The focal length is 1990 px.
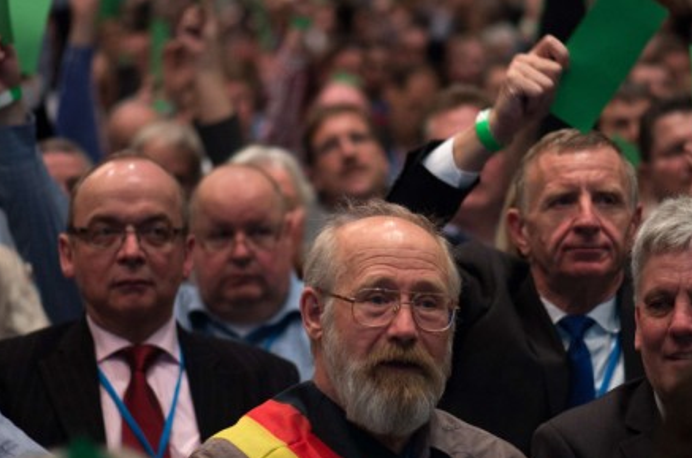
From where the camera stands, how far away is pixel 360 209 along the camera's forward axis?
4.14 meters

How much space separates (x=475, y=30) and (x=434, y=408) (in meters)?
11.2

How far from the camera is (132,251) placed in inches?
190

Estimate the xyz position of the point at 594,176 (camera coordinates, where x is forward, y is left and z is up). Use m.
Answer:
(4.78, -0.60, 0.13)

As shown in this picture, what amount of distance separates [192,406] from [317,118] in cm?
328

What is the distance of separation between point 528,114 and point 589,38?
226 millimetres

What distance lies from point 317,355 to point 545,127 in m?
1.66

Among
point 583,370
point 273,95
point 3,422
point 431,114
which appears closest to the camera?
point 3,422

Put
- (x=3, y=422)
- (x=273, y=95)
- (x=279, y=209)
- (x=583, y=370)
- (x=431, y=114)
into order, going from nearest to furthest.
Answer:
(x=3, y=422) → (x=583, y=370) → (x=279, y=209) → (x=431, y=114) → (x=273, y=95)

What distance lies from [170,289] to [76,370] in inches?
13.0

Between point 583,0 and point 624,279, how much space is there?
1.00 m

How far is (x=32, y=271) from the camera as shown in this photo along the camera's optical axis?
18.9ft

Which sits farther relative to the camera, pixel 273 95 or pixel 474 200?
pixel 273 95

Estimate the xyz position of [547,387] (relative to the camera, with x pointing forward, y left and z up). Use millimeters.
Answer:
(4454, -451, -355)

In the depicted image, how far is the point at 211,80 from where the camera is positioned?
754cm

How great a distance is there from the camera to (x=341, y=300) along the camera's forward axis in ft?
12.9

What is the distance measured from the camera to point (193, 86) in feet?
25.6

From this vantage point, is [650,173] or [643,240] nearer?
[643,240]

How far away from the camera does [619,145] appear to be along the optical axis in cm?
524

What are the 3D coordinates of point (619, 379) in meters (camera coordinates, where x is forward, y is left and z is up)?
(4.61, -0.64, -0.35)

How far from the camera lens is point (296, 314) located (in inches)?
224

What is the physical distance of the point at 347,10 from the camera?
1727cm

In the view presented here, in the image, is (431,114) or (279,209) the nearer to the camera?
(279,209)
